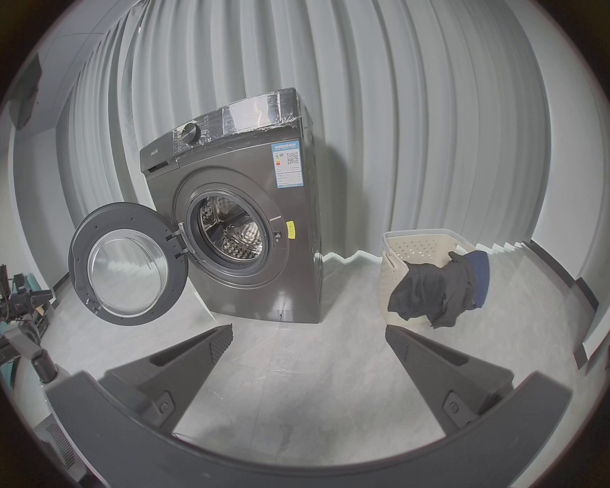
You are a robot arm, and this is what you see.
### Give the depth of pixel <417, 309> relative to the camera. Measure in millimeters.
449 mm

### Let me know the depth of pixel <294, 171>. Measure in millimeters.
389 mm

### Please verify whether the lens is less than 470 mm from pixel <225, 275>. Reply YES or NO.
NO

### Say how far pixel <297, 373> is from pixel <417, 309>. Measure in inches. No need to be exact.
19 in

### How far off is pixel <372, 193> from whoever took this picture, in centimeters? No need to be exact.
93 cm

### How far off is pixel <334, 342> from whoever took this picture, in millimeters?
630 mm

